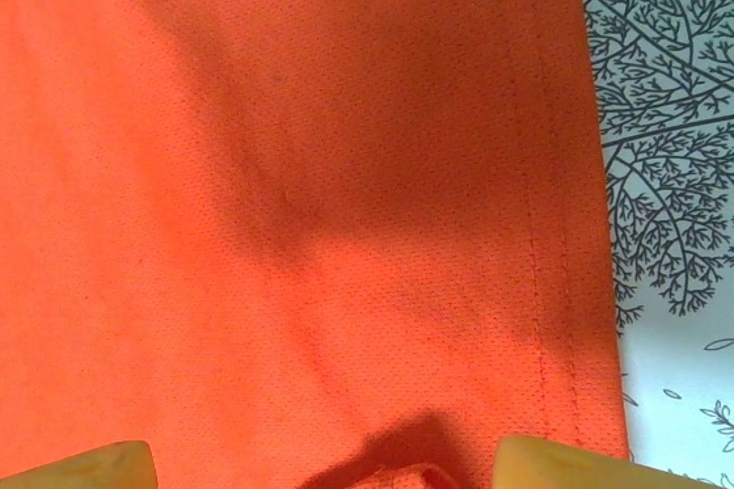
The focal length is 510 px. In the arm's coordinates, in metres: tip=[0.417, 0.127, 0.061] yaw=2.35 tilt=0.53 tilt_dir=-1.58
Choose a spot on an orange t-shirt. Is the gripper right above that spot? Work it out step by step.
Orange t-shirt: at (257, 214)
Spot straight below the gripper: (389, 388)
Error right in the image ≈ -0.037 m
Error up in the image ≈ 0.046 m
Image right, in the arm's axes = (cos(yaw), sin(yaw)) = (cos(2.35), sin(2.35)) = (-0.703, 0.711)
Image up, in the arm's axes = (-sin(yaw), cos(yaw)) = (-0.711, -0.703)
Move = error right × image right + error up × image up = -0.037 × (-0.703, 0.711) + 0.046 × (-0.711, -0.703) = (-0.007, -0.059) m
Target = tip + move = (0.417, 0.127) + (-0.007, -0.059) = (0.410, 0.068) m
Length of the move = √((-0.007)² + (-0.059)²) = 0.059 m
Lined up (within 0.02 m)? 0.059 ≥ 0.02, so no
